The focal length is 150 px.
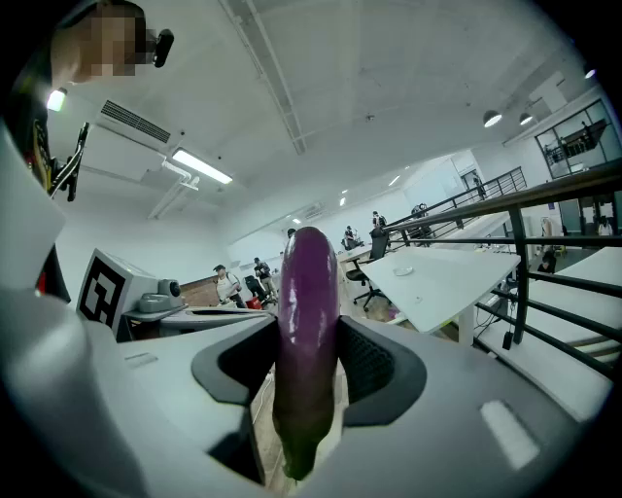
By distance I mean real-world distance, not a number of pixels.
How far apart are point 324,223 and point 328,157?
416.6cm

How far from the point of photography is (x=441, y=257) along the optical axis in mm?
808

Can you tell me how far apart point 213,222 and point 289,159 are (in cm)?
266.7

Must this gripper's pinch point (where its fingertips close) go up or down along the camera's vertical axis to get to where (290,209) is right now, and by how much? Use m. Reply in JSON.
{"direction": "up", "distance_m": 0.978}

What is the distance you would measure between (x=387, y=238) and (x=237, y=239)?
3614 millimetres

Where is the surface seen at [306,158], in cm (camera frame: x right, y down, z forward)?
(-12.1, -220.0, 329.9)

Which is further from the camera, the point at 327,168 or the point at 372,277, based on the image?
the point at 327,168

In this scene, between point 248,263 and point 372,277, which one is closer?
point 372,277

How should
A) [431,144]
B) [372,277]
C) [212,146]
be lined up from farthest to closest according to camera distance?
[431,144] → [212,146] → [372,277]

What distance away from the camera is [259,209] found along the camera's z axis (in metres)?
3.61

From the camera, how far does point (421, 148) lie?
112.36 inches

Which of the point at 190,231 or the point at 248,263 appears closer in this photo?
the point at 190,231

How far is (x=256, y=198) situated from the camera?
11.768 feet

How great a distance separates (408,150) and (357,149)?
1.37 metres

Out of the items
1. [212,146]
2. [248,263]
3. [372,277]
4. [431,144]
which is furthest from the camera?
[248,263]

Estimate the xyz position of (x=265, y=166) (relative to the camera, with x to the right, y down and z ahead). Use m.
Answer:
(-1.105, -1.947, 3.213)

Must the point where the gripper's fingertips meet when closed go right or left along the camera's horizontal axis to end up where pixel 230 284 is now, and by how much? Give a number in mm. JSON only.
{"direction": "left", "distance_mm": 1721}

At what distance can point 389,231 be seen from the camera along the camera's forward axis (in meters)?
2.04

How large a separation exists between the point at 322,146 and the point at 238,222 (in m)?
2.92

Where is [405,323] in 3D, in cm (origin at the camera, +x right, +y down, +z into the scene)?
(107.7, 87.1, 140.5)

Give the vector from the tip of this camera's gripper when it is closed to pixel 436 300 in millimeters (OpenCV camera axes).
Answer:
(522, 164, 371)

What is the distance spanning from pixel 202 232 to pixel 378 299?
4127 mm

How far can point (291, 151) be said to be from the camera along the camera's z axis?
305.5 centimetres

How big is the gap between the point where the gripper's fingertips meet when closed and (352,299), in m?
2.85

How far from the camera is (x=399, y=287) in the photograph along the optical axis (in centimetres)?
74.4

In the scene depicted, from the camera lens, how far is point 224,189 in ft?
10.60

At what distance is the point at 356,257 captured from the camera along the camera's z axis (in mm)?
2545
